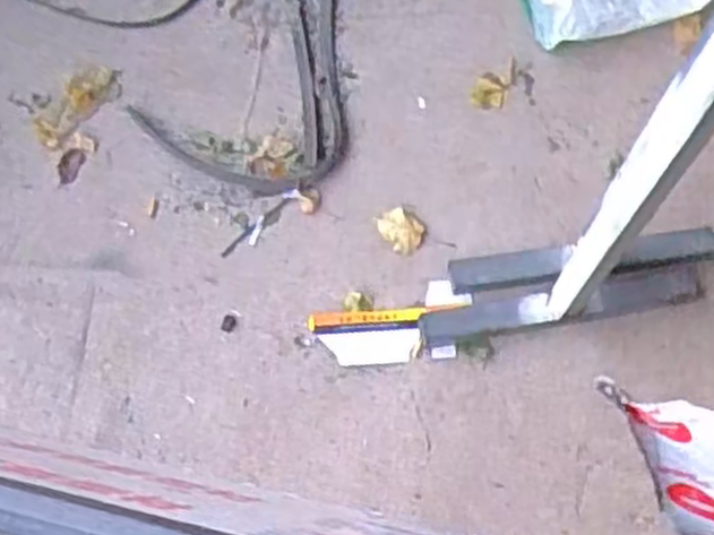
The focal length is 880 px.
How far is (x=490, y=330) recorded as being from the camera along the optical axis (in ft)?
5.037

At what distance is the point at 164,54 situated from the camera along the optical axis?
1.813 meters

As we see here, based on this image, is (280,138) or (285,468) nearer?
(285,468)

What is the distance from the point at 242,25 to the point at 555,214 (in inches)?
29.68

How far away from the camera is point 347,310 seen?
157.6cm

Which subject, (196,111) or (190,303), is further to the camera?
(196,111)

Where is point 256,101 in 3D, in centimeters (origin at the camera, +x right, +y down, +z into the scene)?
(-19.8, -32.7, 176.3)

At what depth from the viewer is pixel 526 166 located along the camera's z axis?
5.561 ft

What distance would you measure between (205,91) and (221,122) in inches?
3.49

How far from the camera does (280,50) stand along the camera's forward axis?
1.828 metres

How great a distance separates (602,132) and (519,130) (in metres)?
0.163

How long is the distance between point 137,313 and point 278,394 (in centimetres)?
28.9

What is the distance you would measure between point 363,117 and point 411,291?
390 millimetres

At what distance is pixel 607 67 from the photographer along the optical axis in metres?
1.787

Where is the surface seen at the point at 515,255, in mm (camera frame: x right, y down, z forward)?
(288, -22, 1588)

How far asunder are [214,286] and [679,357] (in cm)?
84.8

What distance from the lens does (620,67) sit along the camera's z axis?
5.875 feet

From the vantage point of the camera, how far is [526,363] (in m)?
1.525

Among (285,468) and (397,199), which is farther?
(397,199)

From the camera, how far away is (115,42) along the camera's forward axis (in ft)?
5.930

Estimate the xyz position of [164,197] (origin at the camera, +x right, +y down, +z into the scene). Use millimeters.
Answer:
(-358, -130, 1667)
